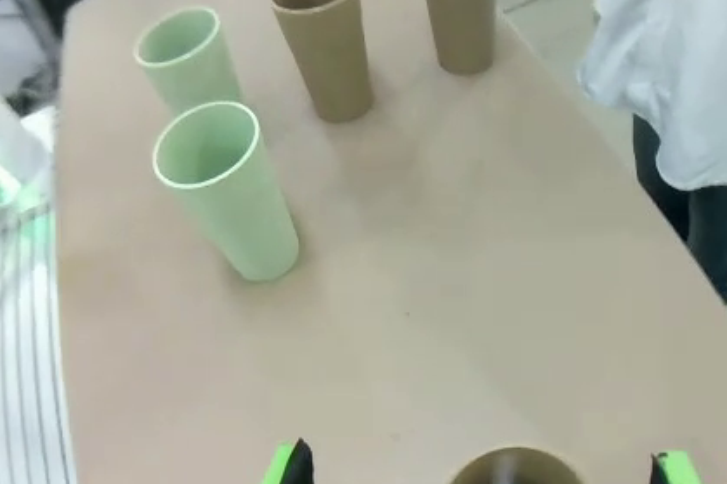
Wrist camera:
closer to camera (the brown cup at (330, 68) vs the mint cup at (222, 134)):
mint cup
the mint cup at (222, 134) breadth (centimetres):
7.4
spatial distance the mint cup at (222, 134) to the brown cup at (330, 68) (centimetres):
14.9
